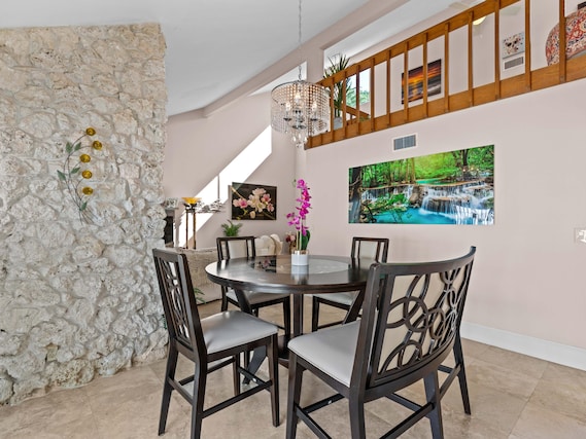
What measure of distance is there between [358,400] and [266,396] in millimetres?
1089

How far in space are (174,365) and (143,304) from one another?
0.97m

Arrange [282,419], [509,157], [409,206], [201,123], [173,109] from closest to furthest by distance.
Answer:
[282,419] → [509,157] → [409,206] → [173,109] → [201,123]

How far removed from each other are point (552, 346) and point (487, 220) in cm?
109

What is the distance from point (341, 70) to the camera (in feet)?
13.4

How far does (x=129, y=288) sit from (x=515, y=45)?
4.55m

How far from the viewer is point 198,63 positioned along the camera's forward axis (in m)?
3.70

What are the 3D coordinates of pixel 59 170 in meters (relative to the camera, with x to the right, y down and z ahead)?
(-1.56, -0.33, 2.14)

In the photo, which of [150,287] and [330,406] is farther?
[150,287]

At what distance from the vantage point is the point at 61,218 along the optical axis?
2.14 m

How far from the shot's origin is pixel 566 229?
2.41 meters

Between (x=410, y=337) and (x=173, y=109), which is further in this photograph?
(x=173, y=109)

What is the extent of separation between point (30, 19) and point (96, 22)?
16.3 inches

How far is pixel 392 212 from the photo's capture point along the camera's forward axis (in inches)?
139

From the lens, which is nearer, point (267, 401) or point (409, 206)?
point (267, 401)

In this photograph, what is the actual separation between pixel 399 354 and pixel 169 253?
1.08 metres

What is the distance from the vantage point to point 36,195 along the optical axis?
206 cm

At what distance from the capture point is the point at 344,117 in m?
4.06

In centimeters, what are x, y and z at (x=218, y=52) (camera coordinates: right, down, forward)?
(-84, -189, 360)

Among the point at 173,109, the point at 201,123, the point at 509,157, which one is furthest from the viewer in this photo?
the point at 201,123

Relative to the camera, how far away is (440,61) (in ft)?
13.7

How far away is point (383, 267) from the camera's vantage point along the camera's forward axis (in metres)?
1.06

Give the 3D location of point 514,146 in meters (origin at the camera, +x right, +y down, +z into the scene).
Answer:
(1.89, -0.62, 2.68)
